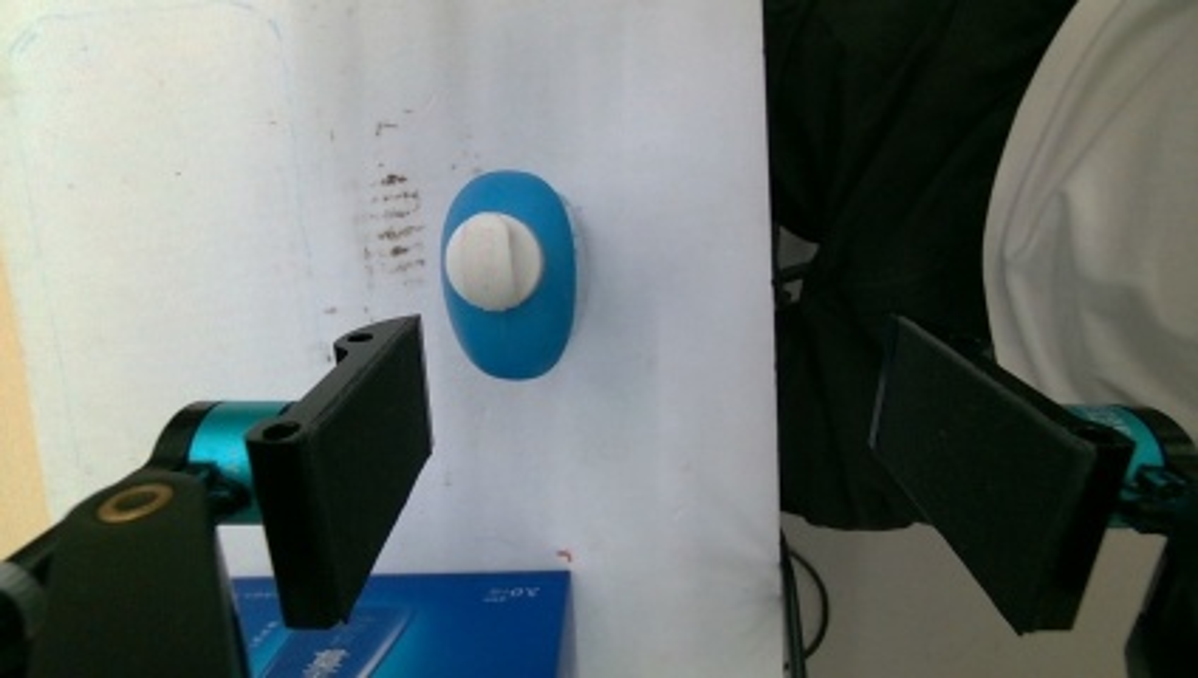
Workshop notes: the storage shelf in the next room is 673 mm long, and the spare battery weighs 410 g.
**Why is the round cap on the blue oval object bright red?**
The cap on the blue oval object is actually white, not red.

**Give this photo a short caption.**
Gripper open above a white tabletop

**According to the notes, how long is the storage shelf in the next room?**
673 mm

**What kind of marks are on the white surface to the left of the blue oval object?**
There is a column of short, dark, smudged streaks.

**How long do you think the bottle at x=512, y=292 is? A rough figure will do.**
83 mm

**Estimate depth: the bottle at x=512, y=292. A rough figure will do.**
210 mm

